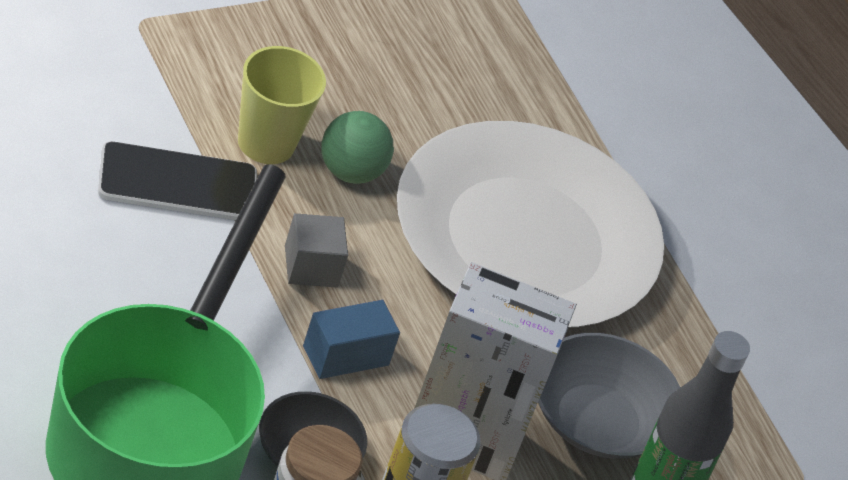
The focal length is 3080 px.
Q: What's the distance to the bottle @ x=696, y=418 from the camera position? Reply in plain English.
A: The camera is separated from the bottle @ x=696, y=418 by 8.3ft.
Q: What's the distance to the cube @ x=316, y=250 from the camera position? Reply in plain English.
A: The camera is separated from the cube @ x=316, y=250 by 8.9ft.
Q: What's the distance to the ball @ x=357, y=147 from the camera position? Reply in plain English.
A: The camera is separated from the ball @ x=357, y=147 by 9.2ft.
Q: What's the distance to the bowl @ x=606, y=394 from the camera position? Reply in plain English.
A: The camera is separated from the bowl @ x=606, y=394 by 9.0ft.
Q: What's the distance to the spot at pixel x=586, y=350 from the camera position? Reply in plain English.
A: The camera is separated from the spot at pixel x=586, y=350 by 9.0ft.
Q: What's the distance to the spot at pixel x=24, y=213 from the camera position? Reply in plain English.
A: The camera is separated from the spot at pixel x=24, y=213 by 8.9ft.
